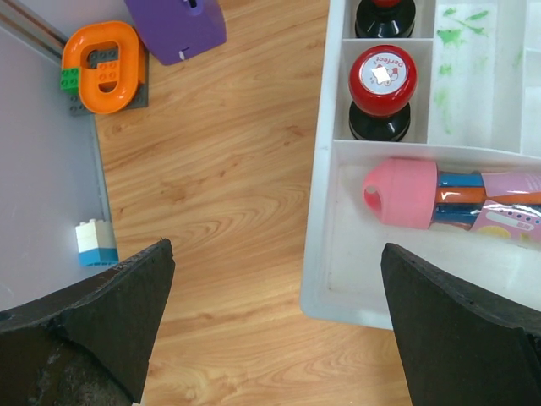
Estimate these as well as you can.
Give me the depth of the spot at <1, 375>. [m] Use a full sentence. Relative to the camera, the spot at <1, 375> sits at a depth of 0.058 metres.
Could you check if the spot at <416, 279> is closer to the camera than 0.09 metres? no
